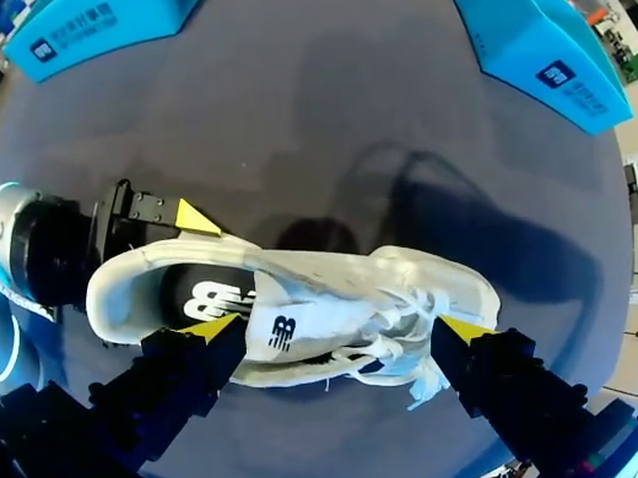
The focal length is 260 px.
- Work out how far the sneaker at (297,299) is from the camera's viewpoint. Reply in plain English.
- Estimated at 0.111 m.
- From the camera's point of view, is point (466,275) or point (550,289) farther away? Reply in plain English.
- The more distant is point (550,289).
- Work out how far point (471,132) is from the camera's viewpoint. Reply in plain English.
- The camera is 0.239 m from point (471,132).
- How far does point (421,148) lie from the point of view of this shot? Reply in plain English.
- Depth: 0.231 m.
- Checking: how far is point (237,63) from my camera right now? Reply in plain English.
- I'd estimate 0.216 m.
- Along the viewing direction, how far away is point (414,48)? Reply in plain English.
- The camera is 0.238 m from point (414,48).
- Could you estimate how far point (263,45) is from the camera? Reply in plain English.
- About 0.219 m from the camera.
